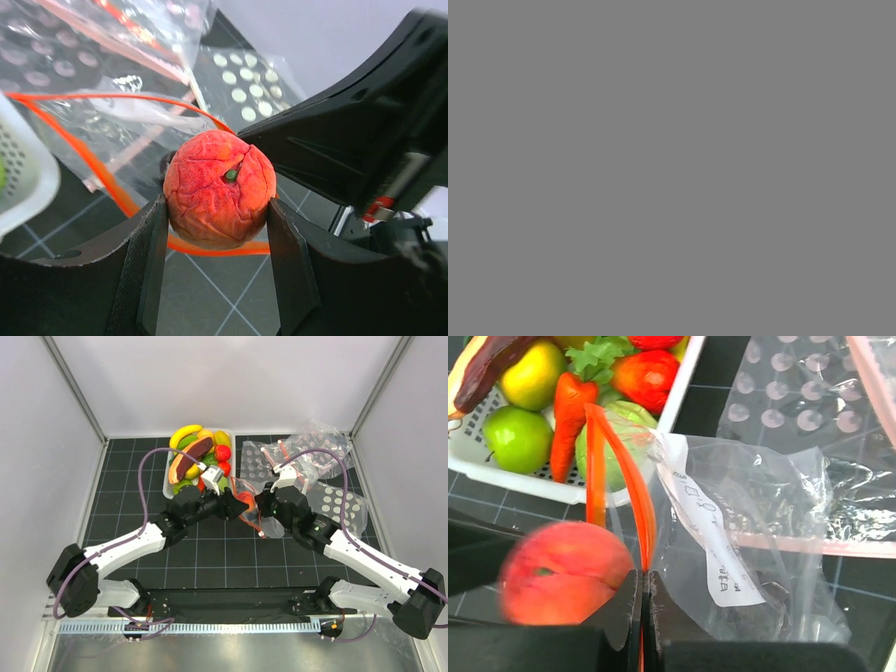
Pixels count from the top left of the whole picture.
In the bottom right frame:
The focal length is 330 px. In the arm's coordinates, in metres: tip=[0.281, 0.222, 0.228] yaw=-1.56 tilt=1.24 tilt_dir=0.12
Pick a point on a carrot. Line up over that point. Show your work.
Carrot: at (567, 421)
Going straight down, the gripper lands at: (706, 624)
Error right in the image ≈ -0.119 m
Error up in the image ≈ 0.196 m
Image right, in the arm's axes = (cos(yaw), sin(yaw)) = (cos(-1.56), sin(-1.56)) = (0.011, -1.000)
Image up, in the arm's axes = (-sin(yaw), cos(yaw)) = (1.000, 0.011)
Move = error right * image right + error up * image up = -0.119 * (0.011, -1.000) + 0.196 * (1.000, 0.011) = (0.195, 0.121) m
Target = tip + move = (0.281, 0.222) + (0.195, 0.121) = (0.476, 0.343) m
Length of the move = sqrt(0.195^2 + 0.121^2) = 0.229 m
Lined up already (within 0.02 m)? 0.229 >= 0.02, so no
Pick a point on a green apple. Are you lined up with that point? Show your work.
Green apple: at (518, 438)
Going straight down, the gripper lands at: (706, 624)
Error right in the image ≈ -0.181 m
Error up in the image ≈ 0.191 m
Image right, in the arm's axes = (cos(yaw), sin(yaw)) = (cos(-1.56), sin(-1.56)) = (0.011, -1.000)
Image up, in the arm's axes = (-sin(yaw), cos(yaw)) = (1.000, 0.011)
Move = error right * image right + error up * image up = -0.181 * (0.011, -1.000) + 0.191 * (1.000, 0.011) = (0.189, 0.183) m
Target = tip + move = (0.281, 0.222) + (0.189, 0.183) = (0.470, 0.405) m
Length of the move = sqrt(0.189^2 + 0.183^2) = 0.263 m
Lined up (within 0.02 m)? 0.263 >= 0.02, so no
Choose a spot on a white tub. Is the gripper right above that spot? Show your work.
White tub: at (512, 480)
Going straight down, the gripper lands at: (706, 624)
Error right in the image ≈ -0.171 m
Error up in the image ≈ 0.132 m
Image right, in the arm's axes = (cos(yaw), sin(yaw)) = (cos(-1.56), sin(-1.56)) = (0.011, -1.000)
Image up, in the arm's axes = (-sin(yaw), cos(yaw)) = (1.000, 0.011)
Move = error right * image right + error up * image up = -0.171 * (0.011, -1.000) + 0.132 * (1.000, 0.011) = (0.130, 0.172) m
Target = tip + move = (0.281, 0.222) + (0.130, 0.172) = (0.411, 0.394) m
Length of the move = sqrt(0.130^2 + 0.172^2) = 0.216 m
Lined up (within 0.02 m)? 0.216 >= 0.02, so no
